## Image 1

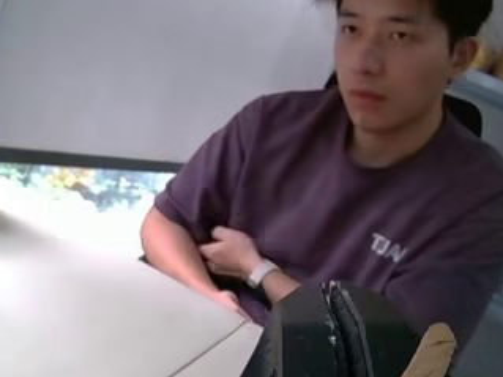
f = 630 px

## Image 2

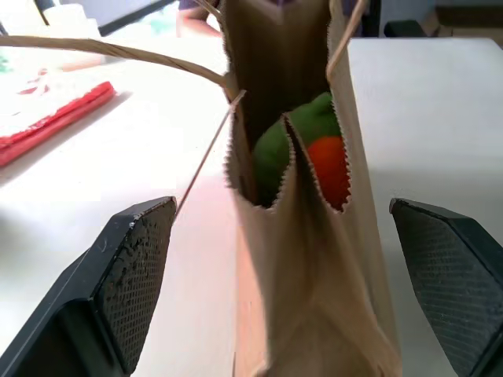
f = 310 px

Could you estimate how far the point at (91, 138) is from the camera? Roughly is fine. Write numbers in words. thirty-five centimetres
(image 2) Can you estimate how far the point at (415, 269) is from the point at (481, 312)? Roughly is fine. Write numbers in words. three centimetres
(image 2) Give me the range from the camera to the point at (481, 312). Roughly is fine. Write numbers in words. six centimetres
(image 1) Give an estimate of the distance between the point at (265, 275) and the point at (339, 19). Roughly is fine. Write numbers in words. thirty-seven centimetres
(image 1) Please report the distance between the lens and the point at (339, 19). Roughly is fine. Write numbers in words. eighty-four centimetres
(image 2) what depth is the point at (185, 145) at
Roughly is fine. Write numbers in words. thirty-two centimetres
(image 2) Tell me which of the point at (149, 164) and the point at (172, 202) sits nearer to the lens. the point at (172, 202)
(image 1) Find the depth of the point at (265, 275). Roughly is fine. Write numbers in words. ninety-three centimetres
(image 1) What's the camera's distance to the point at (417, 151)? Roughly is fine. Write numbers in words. eighty-eight centimetres
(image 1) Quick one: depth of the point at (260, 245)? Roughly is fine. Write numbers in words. ninety-four centimetres
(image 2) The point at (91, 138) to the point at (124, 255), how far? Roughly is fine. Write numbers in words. thirty-three centimetres
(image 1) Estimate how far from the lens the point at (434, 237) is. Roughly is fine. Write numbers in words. eighty-four centimetres
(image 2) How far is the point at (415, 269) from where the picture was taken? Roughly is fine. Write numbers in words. nine centimetres
